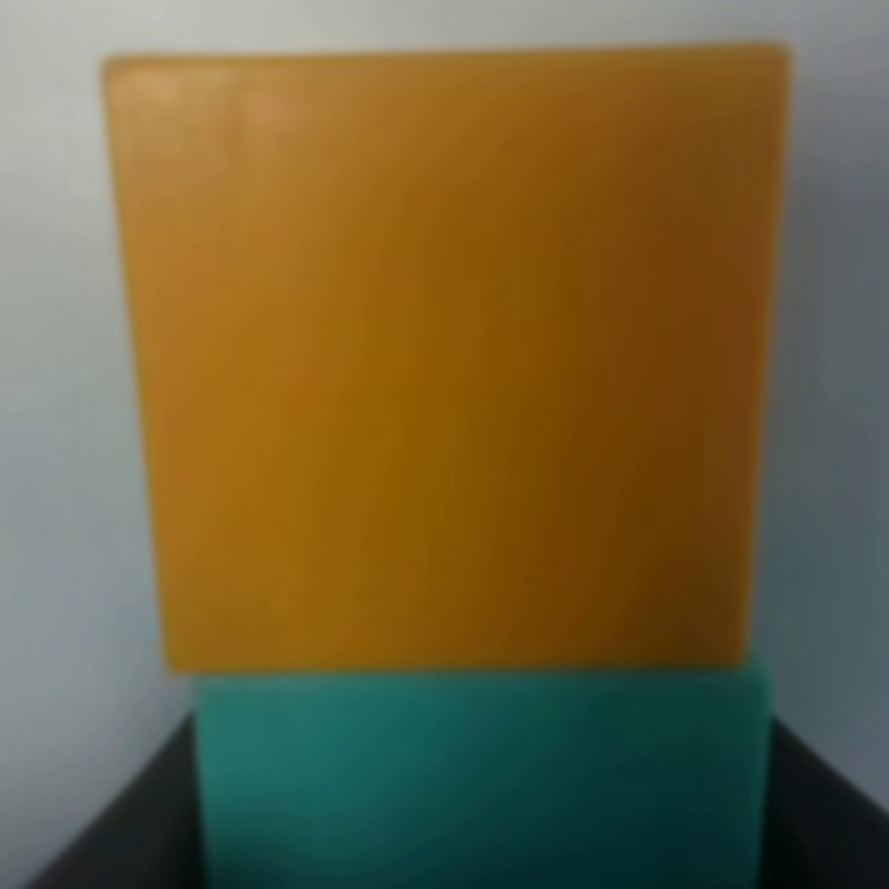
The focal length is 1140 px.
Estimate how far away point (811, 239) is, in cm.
11.1
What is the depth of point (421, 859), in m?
0.095
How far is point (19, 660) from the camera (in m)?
0.121
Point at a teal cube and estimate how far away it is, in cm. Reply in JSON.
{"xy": [446, 780], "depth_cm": 9.3}
